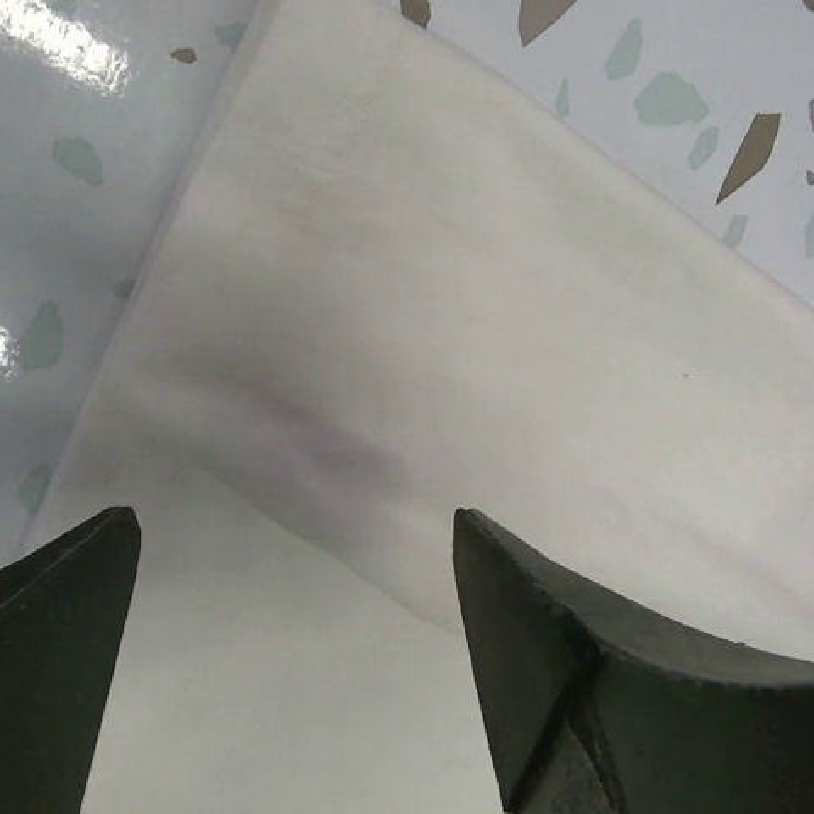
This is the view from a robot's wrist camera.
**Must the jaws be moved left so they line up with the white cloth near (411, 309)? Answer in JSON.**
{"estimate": false}

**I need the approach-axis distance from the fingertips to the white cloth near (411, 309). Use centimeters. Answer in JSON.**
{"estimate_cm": 5.3}

